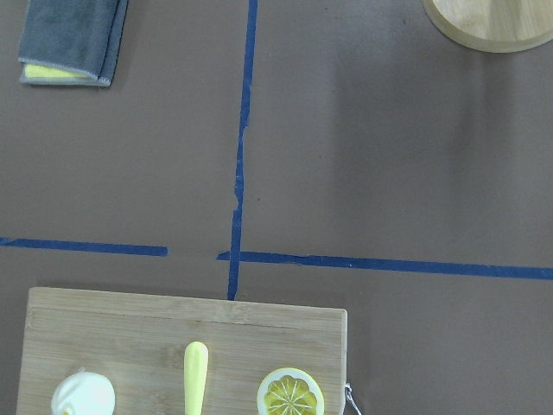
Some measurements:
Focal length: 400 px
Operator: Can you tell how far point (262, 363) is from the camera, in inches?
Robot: Looks like 14.4 inches.
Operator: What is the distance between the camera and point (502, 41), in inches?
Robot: About 14.2 inches.
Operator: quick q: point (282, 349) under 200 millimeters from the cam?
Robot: no
